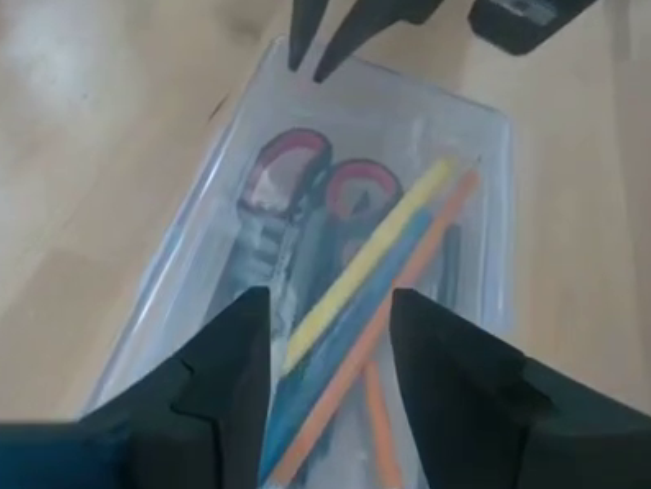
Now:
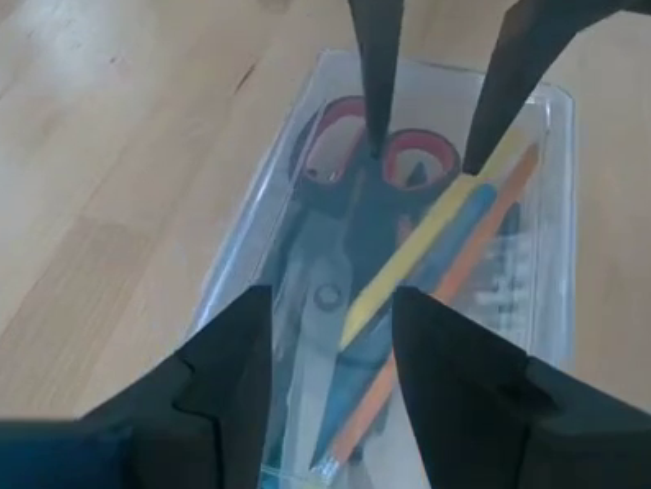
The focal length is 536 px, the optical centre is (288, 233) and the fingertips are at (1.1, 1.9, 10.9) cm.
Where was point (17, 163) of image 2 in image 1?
out of view
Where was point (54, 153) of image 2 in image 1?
[25, 188]
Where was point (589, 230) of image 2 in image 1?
[536, 248]
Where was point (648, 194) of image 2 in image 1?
[595, 214]
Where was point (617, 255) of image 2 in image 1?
[563, 271]
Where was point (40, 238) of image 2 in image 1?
[9, 272]
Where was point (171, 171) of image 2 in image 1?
[140, 204]
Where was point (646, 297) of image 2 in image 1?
[592, 312]
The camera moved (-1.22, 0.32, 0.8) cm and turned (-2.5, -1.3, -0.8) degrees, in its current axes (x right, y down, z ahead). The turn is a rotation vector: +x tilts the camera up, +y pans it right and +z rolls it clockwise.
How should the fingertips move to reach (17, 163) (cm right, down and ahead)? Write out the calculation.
In image 1: out of view, so can't triangulate
Estimated depth ≈ 30.1 cm
Right of the camera ≈ -15.4 cm
Down from the camera ≈ -4.0 cm
From the fingertips = (right, down, depth) - fingertips = (-15.4, -4.0, 30.1) - (1.1, 1.9, 10.9) = (-16.5, -5.9, 19.2) cm
Would closing now pinch that exact spot? no
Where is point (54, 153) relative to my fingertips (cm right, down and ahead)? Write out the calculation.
In image 1: (25, 188)
Lens distortion: small, but the parallax is too slight for a reliable depth
Estimated depth ≈ 30.5 cm
Right of the camera = (x - centre x) · depth / focal length = (54 - 288) · 30.5 / 536 = -13.3 cm
Down from the camera = (y - centre y) · depth / focal length = (153 - 233) · 30.5 / 536 = -4.6 cm
From the fingertips = (right, down, depth) - fingertips = (-13.3, -4.6, 30.5) - (1.1, 1.9, 10.9) = (-14.4, -6.5, 19.6) cm
Would closing now pinch that exact spot? no
